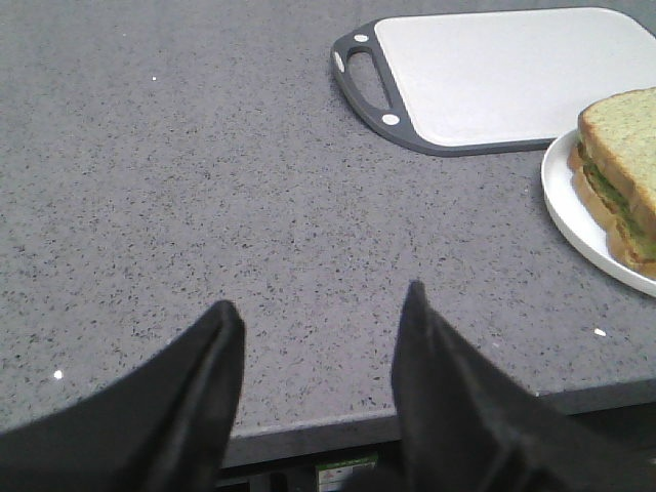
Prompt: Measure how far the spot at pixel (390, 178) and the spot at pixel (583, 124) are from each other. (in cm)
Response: 14.8 cm

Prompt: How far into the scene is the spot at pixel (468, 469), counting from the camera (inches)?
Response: 3.0 in

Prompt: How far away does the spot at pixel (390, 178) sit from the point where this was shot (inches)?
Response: 15.8 in

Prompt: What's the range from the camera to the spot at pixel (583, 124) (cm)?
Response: 37.7 cm

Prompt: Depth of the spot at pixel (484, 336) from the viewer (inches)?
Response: 11.9 in

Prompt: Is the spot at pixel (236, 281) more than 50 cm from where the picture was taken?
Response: no

